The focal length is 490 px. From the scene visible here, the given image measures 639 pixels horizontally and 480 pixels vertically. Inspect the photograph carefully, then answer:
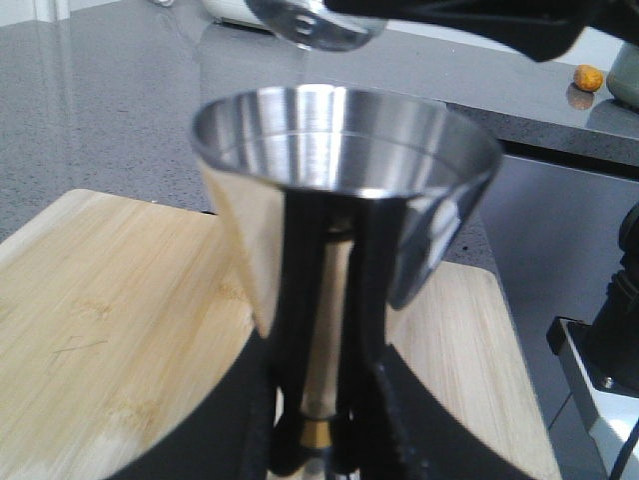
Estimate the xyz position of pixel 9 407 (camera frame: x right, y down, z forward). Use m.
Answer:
(-0.115, 0.069, 0.184)

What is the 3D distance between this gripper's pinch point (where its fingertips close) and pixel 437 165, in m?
0.055

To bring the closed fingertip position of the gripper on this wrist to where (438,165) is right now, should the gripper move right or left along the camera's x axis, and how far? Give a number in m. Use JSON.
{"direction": "right", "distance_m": 0.029}

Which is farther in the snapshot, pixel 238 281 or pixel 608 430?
pixel 608 430

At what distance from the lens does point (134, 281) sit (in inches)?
9.95

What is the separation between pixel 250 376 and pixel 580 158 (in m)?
0.791

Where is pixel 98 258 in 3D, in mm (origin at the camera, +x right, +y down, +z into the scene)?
(-118, 21, 264)

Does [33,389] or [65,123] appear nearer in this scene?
[33,389]

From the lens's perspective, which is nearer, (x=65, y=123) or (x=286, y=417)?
(x=286, y=417)

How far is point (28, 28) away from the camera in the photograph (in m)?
0.688

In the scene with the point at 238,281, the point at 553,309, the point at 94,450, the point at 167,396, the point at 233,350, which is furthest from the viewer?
the point at 553,309

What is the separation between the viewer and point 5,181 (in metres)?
0.348

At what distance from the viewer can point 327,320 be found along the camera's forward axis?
0.080 meters

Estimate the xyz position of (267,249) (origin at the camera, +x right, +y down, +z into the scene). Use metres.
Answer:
(-0.008, 0.005, 0.078)

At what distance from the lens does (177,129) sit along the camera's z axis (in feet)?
1.563

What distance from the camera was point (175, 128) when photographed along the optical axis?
0.478m

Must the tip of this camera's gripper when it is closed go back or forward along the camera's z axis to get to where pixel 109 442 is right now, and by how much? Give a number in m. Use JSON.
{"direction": "forward", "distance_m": 0.062}

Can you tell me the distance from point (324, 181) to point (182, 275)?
0.157m

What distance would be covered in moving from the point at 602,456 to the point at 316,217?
0.409 meters

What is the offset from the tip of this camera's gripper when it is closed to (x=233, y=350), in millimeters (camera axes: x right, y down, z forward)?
(-39, 26, 106)

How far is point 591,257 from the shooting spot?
80.8 cm

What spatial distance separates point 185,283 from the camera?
25.7cm

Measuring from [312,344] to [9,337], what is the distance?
0.607 feet

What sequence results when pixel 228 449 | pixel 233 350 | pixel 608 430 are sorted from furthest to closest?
pixel 608 430 > pixel 233 350 > pixel 228 449

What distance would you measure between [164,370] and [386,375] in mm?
150

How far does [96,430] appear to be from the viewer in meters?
0.181

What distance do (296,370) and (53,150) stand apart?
1.265 ft
